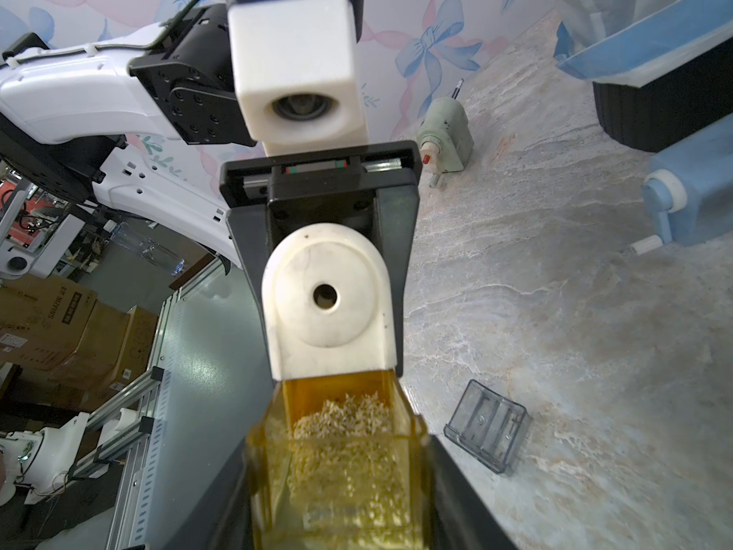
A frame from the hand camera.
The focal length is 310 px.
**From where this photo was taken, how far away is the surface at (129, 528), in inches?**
about 20.2 inches

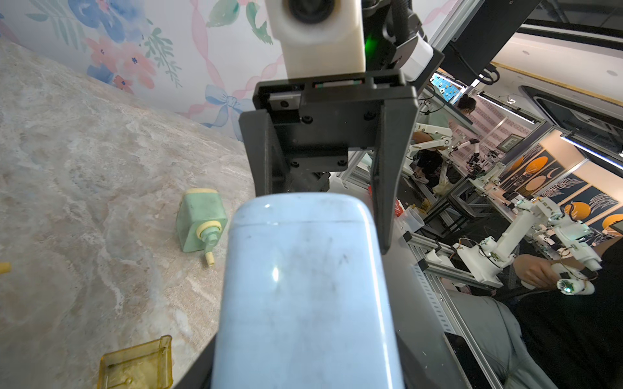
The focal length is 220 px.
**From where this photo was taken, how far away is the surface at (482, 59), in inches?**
about 27.2 inches

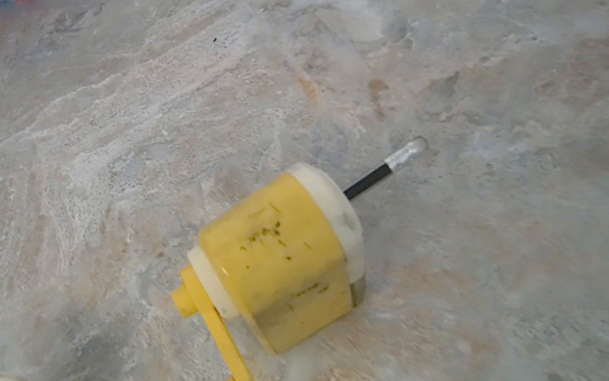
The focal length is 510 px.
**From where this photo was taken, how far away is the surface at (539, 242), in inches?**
about 12.0 inches

